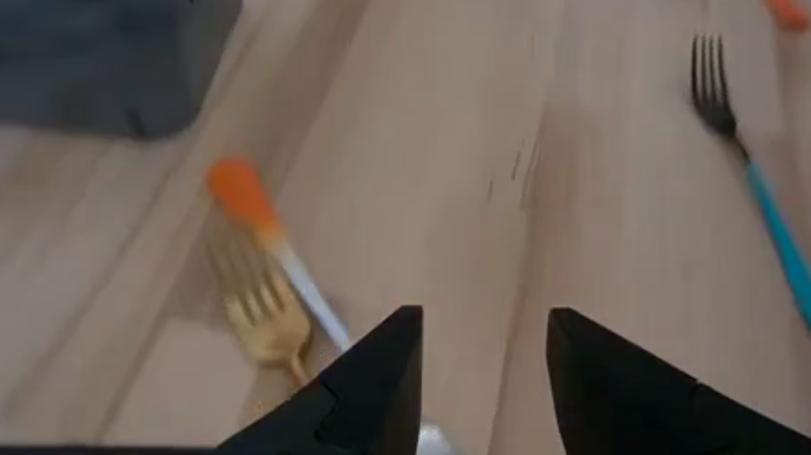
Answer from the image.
| the grey bin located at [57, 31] lateral side relative to the gripper | Left |
| forward distance from fingertips along the gripper's pointing direction to the grey bin | 14.6 centimetres |
